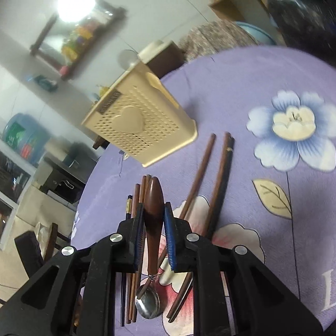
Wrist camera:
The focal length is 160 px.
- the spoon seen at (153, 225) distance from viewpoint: 4.4 inches
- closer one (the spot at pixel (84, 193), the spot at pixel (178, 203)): the spot at pixel (178, 203)
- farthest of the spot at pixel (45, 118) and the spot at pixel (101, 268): the spot at pixel (45, 118)
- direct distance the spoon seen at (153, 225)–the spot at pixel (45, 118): 47.5 inches
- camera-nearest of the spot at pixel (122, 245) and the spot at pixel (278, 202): the spot at pixel (122, 245)
